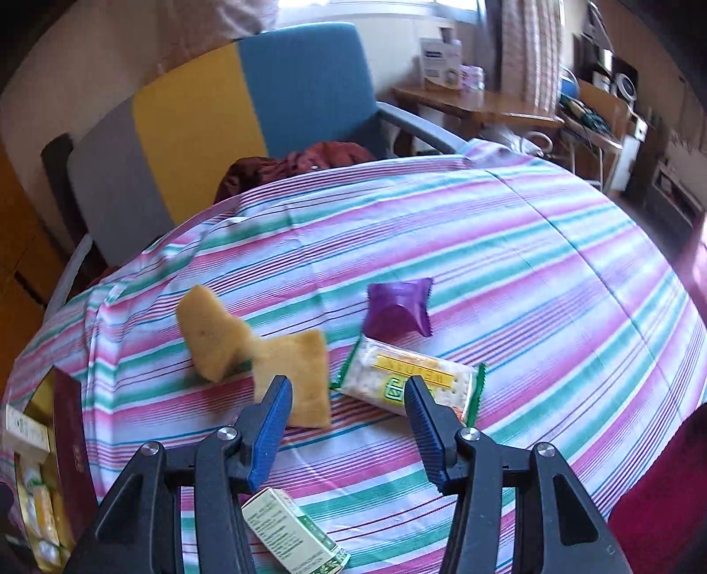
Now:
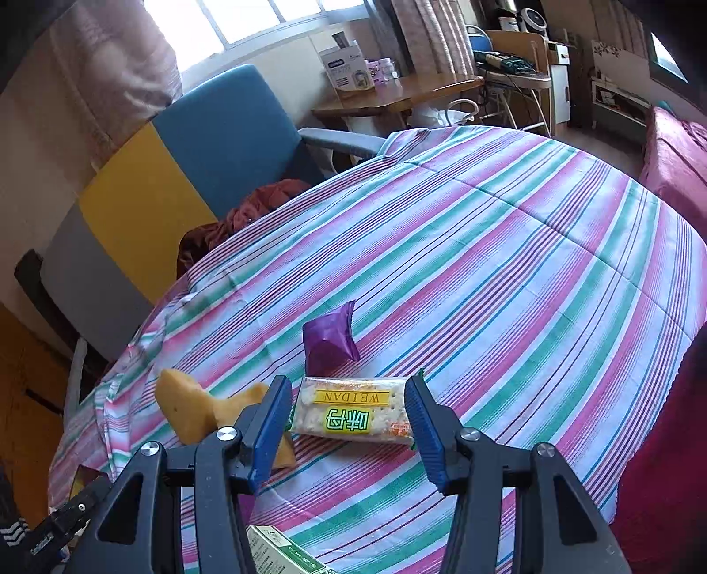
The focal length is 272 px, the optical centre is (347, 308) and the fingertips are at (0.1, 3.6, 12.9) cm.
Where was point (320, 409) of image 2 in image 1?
[378, 375]
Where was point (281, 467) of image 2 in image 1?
[312, 427]
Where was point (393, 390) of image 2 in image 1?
[456, 374]
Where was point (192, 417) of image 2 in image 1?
[222, 347]
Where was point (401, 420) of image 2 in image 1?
[459, 405]
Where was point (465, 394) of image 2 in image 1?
[511, 399]
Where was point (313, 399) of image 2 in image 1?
[373, 363]
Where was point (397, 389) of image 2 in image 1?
[461, 375]
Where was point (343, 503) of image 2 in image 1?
[374, 479]
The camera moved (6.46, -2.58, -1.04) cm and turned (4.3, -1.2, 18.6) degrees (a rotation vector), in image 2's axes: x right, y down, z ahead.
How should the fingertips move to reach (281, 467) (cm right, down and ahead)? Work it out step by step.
Same point in image 1: (312, 427)
Lens distortion: too large to triangulate
Estimated depth: about 18.6 cm
Right of the camera: about -5.3 cm
Down from the camera: about 12.7 cm
Offset = (right, down, depth) - fingertips = (-5.3, 12.7, 18.6) - (0.1, 3.6, 12.9) = (-5.4, 9.1, 5.7) cm
Between the fingers? no
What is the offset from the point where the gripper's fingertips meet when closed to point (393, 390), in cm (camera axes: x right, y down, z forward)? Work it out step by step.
Same point in image 1: (456, 374)
Lens distortion: too large to triangulate
Estimated depth: about 18.9 cm
Right of the camera: about 3.3 cm
Down from the camera: about 5.9 cm
Offset = (right, down, depth) - fingertips = (3.3, 5.9, 18.9) - (0.1, 3.6, 12.9) = (3.2, 2.3, 6.0) cm
Between the fingers? no
